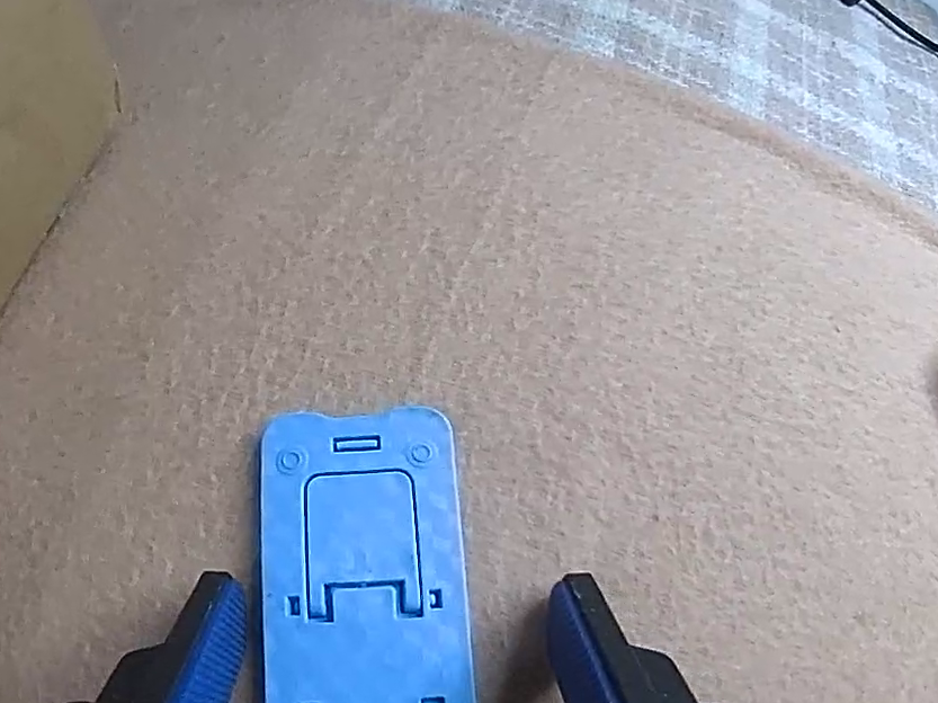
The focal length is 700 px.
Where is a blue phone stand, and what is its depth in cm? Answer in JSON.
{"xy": [367, 617], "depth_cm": 11.9}
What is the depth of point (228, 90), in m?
0.170
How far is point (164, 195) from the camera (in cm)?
15.8
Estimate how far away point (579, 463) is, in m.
0.135
